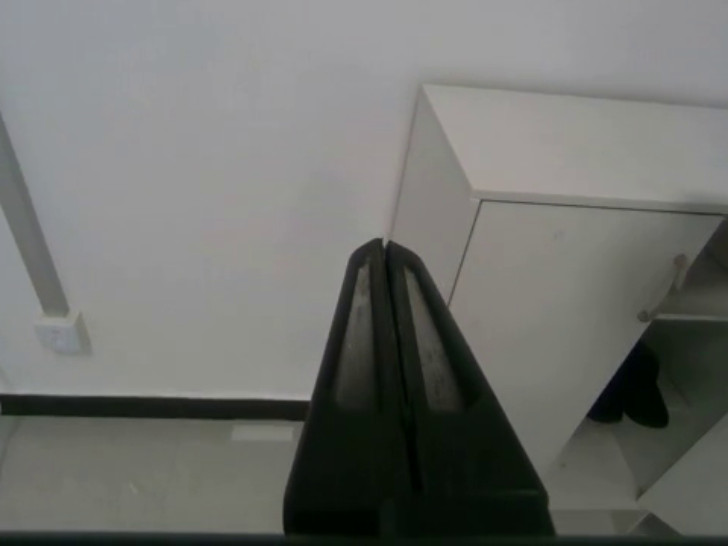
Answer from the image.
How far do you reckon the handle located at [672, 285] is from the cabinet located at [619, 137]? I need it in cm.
17.1 centimeters
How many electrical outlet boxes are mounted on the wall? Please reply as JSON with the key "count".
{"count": 1}
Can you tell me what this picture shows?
A dark two-fingered gripper points toward a plain white wall, with a partly open white cabinet on the right and a light-coloured floor below.
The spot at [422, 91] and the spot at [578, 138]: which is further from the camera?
The spot at [422, 91]
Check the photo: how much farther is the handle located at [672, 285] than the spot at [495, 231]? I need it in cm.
8.2 centimeters
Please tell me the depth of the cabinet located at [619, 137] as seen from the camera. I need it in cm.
55.9 centimeters
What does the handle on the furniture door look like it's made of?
It looks like it's made of metal.
